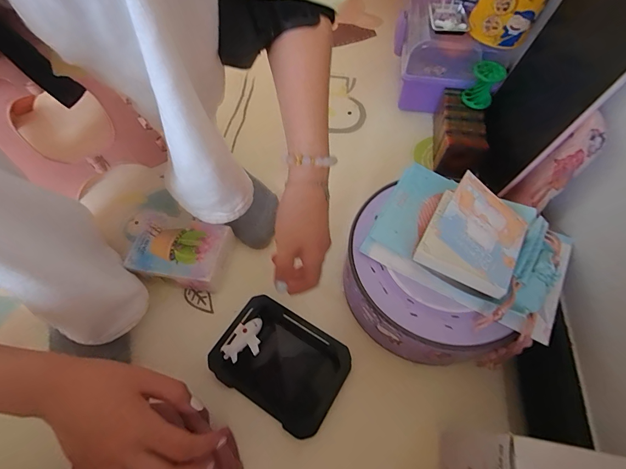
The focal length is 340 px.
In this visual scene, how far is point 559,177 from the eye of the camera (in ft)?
1.21

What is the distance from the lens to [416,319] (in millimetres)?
329

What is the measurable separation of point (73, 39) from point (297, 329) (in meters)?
0.34

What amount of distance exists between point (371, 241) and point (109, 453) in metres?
0.29

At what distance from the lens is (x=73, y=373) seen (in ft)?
0.88

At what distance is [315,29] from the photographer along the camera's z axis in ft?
0.90

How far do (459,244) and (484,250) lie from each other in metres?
0.03

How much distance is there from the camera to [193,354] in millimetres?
440

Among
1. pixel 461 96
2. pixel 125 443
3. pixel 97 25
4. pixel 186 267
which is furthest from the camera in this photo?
pixel 461 96

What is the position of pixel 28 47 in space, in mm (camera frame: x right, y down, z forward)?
(-286, -189, 341)

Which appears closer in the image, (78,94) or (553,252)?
(553,252)

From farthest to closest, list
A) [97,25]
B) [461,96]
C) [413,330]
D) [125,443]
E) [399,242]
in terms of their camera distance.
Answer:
[461,96], [399,242], [413,330], [125,443], [97,25]

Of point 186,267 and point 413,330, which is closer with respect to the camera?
point 413,330

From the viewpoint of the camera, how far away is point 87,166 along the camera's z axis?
48.7cm

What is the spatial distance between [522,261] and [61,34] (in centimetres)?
39.8

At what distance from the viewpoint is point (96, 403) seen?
26.4cm

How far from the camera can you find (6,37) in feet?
1.07

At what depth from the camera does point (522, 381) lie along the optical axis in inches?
15.01

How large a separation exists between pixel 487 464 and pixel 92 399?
1.003ft

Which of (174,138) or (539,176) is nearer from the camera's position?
(174,138)

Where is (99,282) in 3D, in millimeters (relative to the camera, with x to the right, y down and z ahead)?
(-201, 46, 319)

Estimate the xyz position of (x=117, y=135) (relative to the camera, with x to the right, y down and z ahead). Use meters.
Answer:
(-0.278, -0.141, 0.481)

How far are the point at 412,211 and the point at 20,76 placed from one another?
1.467ft
